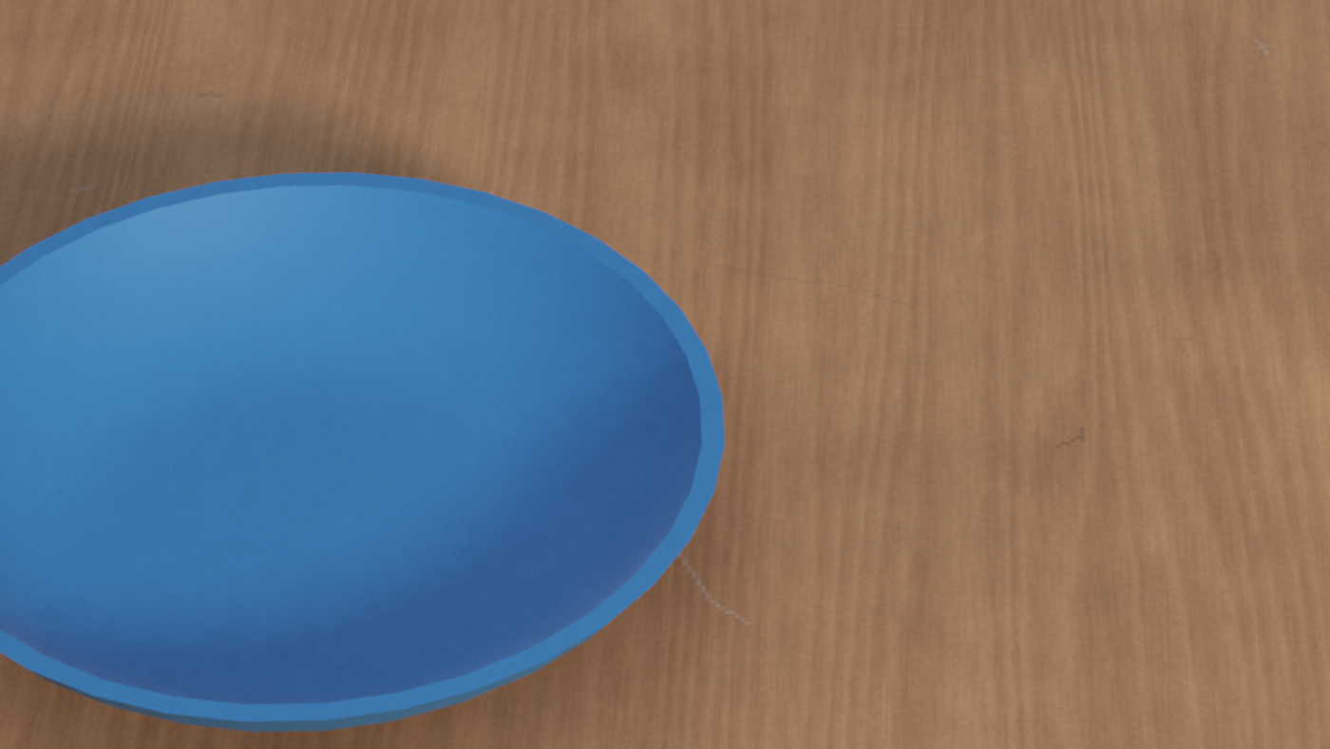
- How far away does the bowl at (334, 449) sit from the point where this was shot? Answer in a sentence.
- The photo places the bowl at (334, 449) at a depth of 59.4 cm.
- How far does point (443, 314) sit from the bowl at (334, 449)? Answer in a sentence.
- Going straight from the bowl at (334, 449) to point (443, 314) covers 2.7 cm.
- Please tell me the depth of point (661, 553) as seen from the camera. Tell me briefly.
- Point (661, 553) has a depth from the camera of 55.2 cm.
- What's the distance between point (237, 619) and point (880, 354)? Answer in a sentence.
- A straight line from point (237, 619) to point (880, 354) would be 10.5 cm long.
